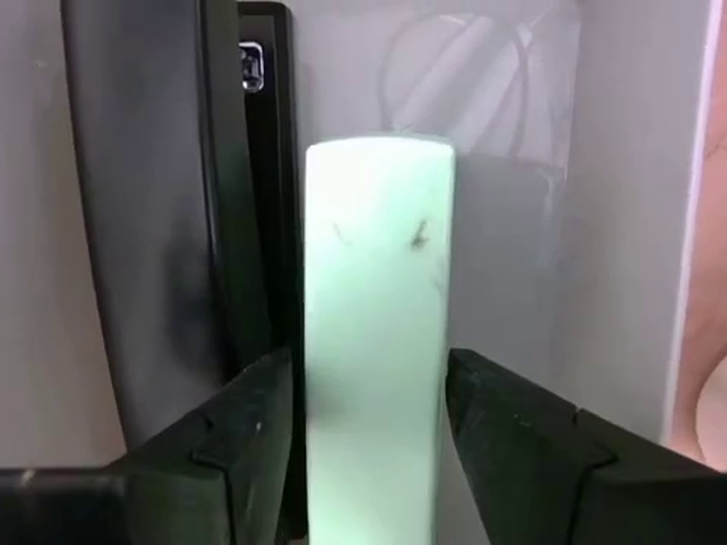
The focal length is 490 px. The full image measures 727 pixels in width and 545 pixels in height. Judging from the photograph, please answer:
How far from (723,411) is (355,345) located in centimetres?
10.5

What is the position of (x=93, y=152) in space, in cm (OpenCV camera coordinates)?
(-5.4, -2.4, 9.3)

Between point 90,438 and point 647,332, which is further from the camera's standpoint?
point 90,438

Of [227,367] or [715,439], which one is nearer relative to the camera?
[227,367]

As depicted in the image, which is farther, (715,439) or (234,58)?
(715,439)

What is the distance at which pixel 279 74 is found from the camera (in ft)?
0.432

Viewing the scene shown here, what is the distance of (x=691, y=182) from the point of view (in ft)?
0.270

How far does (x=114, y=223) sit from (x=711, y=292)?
0.148 m

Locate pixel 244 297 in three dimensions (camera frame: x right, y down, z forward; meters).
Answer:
(-0.025, 0.005, 0.101)

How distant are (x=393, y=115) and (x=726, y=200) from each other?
3.49 inches

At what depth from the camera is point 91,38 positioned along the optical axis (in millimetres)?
90

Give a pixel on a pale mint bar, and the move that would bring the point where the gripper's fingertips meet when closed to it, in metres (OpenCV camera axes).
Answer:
(377,333), offset (0.002, -0.009, -0.014)

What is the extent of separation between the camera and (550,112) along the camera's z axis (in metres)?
0.134

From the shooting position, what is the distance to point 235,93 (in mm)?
100

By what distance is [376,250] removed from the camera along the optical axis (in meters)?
0.092

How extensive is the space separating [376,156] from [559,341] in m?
0.082

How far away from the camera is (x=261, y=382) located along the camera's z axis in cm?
8.4

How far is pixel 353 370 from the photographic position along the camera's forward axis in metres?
0.097
